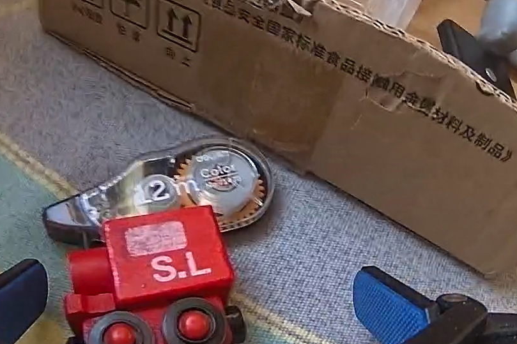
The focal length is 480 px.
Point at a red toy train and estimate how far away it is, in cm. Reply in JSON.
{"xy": [148, 308], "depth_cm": 12.0}
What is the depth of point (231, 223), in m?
0.171
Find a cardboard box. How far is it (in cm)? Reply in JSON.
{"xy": [358, 101], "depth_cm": 15.3}
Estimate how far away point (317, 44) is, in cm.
14.7
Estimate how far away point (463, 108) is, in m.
0.130
